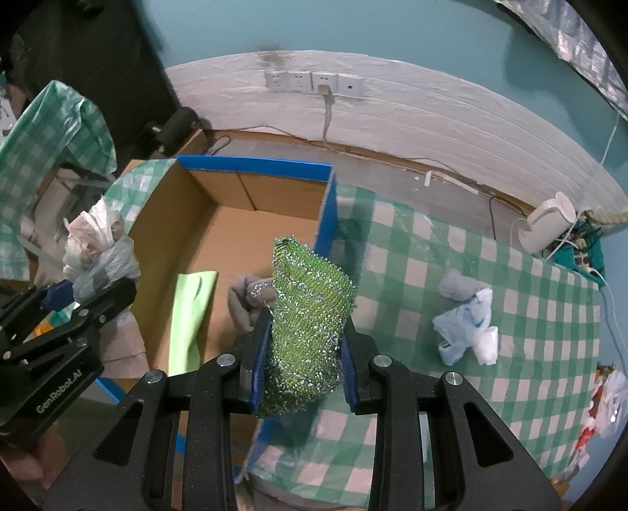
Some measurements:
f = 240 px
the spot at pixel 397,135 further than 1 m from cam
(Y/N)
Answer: N.
